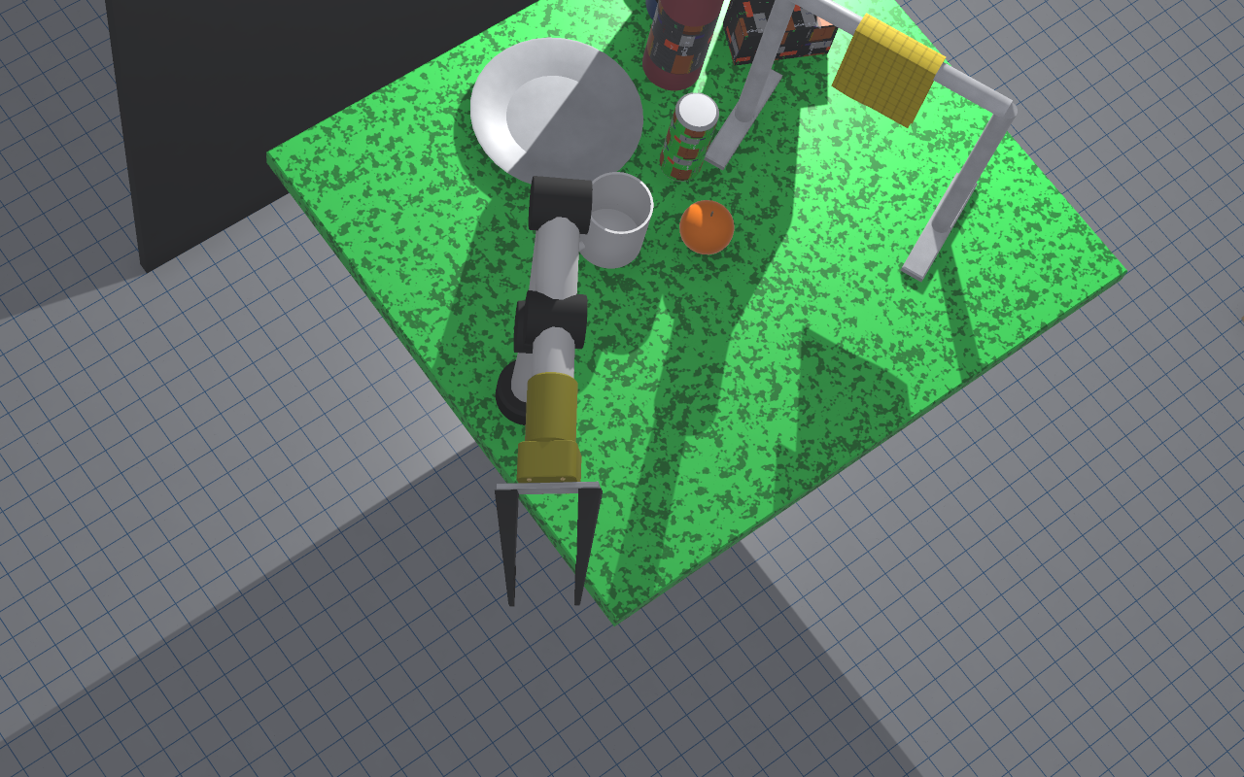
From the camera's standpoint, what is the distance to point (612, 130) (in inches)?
109.24

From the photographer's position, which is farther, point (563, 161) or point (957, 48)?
point (957, 48)

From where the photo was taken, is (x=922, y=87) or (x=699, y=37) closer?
(x=922, y=87)

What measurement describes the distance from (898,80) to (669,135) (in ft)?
0.986

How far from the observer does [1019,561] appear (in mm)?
3637

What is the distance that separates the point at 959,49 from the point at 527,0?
2.729 feet

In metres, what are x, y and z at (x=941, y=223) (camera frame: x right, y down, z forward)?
(0.395, -0.204, 2.758)

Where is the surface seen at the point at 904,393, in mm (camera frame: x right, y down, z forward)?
(341, 6, 2695)

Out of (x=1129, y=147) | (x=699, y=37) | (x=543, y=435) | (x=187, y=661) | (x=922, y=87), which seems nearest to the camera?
(x=543, y=435)

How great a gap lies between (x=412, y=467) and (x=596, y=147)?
0.947m

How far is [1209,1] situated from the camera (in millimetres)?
4136

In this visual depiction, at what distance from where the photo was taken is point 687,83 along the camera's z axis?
2.810 m

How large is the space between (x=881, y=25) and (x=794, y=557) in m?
1.258

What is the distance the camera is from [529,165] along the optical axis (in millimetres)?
2736

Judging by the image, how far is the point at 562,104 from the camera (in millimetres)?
2784

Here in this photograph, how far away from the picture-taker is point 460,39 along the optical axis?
365.1cm

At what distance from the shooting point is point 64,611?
3.388 metres
